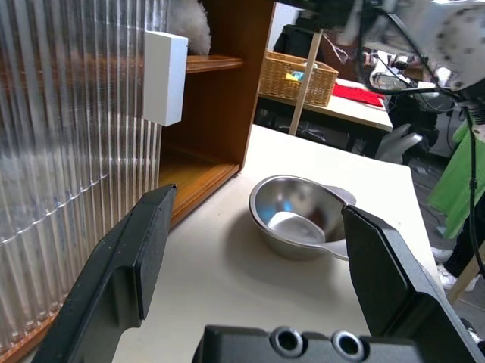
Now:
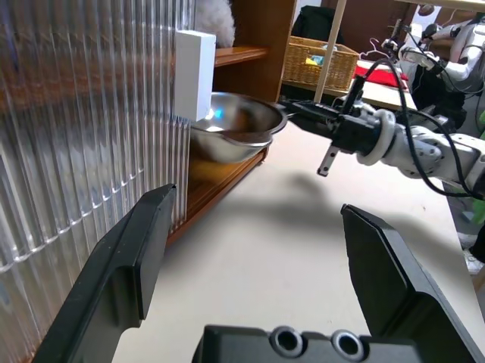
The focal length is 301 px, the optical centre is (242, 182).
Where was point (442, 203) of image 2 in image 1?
[417, 219]
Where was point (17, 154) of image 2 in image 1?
out of view
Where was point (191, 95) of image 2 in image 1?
[160, 98]
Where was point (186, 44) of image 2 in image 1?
[155, 45]
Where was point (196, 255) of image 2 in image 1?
[165, 267]
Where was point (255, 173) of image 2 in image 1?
[230, 186]
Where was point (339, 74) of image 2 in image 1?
[319, 90]
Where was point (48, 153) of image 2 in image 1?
out of view
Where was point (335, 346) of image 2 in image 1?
on the gripper
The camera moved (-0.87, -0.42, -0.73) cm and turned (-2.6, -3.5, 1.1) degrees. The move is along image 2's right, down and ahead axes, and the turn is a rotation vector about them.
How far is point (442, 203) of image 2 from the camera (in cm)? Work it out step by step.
Match in image 1: (417, 219)
Lens distortion: small
Corrected for the turn = (417, 219) rotated by (2.6, 3.5, -1.1) degrees = (442, 203)
Disparity in x = 442 - 442 = 0 px, too small to triangulate
Depth ≈ 43.3 cm
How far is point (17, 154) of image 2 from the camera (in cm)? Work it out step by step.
Match in image 1: out of view, so can't triangulate
Depth ≈ 12.9 cm
